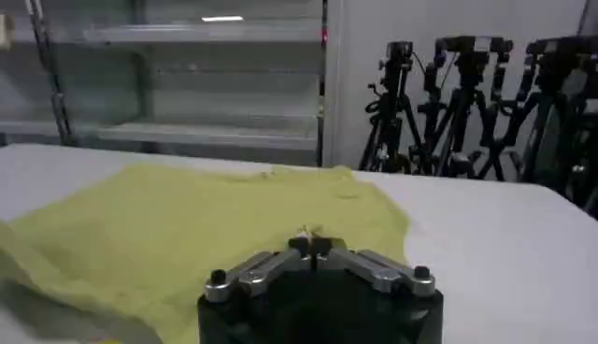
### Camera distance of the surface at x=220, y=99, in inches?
58.3

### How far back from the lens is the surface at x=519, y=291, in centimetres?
29.3

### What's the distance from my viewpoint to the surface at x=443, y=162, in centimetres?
114.3

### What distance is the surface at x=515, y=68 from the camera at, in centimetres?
139.8

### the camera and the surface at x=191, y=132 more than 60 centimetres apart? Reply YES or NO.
YES.

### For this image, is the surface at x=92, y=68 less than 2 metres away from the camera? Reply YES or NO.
YES.

